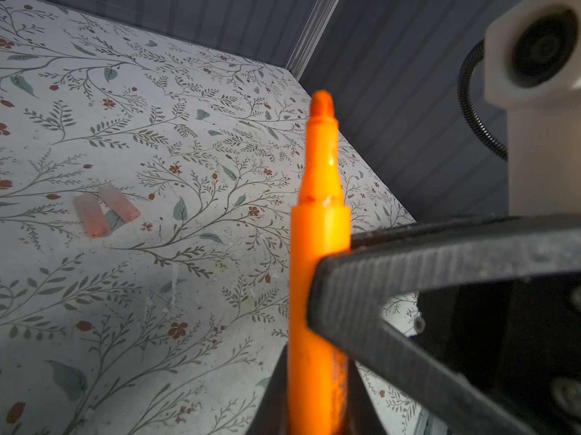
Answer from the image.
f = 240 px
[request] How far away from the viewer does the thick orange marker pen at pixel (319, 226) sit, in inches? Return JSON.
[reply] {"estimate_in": 2.1}
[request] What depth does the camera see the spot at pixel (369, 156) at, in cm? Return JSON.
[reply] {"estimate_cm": 68.5}
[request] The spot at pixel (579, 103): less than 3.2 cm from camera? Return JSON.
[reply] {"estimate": false}
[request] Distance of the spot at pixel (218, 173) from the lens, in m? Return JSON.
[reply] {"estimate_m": 0.351}
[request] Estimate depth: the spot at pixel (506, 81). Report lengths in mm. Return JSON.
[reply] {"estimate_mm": 86}
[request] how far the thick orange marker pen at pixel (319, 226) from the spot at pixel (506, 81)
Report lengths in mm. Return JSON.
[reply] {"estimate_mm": 97}
